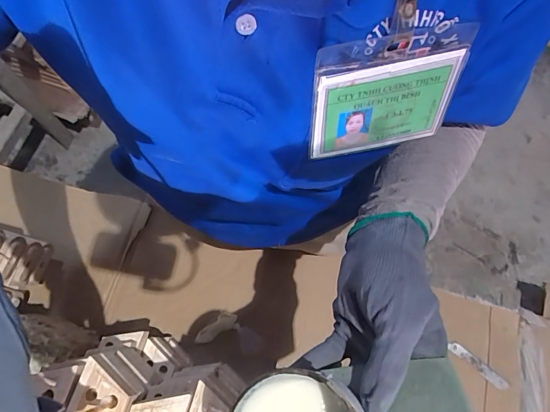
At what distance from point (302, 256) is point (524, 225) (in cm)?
130.6

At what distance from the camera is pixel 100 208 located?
603mm

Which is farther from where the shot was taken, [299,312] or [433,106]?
[299,312]

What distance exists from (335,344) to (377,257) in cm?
7.2

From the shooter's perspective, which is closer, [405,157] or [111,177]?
[405,157]

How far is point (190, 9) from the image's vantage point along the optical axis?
8.35 inches

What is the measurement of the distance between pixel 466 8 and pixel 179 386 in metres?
0.43

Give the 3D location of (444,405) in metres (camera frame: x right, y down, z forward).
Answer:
(0.100, 0.118, 0.216)

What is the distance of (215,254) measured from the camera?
58.4 cm

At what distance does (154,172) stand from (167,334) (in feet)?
0.98

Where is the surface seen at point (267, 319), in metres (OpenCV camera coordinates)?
(-0.012, 0.172, 0.553)

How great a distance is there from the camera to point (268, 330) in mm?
548

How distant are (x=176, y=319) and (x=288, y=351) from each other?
0.17m

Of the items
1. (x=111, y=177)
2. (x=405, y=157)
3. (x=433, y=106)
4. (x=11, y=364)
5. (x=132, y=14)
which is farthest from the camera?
(x=111, y=177)

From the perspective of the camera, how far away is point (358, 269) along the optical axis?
0.851 feet

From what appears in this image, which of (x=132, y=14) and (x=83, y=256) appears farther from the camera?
(x=83, y=256)

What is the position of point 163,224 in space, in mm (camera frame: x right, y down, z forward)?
(-183, 31, 598)

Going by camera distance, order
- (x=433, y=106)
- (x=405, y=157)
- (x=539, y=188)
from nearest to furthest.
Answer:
1. (x=433, y=106)
2. (x=405, y=157)
3. (x=539, y=188)

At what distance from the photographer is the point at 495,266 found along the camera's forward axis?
1387 mm

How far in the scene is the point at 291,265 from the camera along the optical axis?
58.3 centimetres

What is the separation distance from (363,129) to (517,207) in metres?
1.56

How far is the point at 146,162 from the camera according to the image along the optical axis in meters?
0.32

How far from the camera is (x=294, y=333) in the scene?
0.55 meters
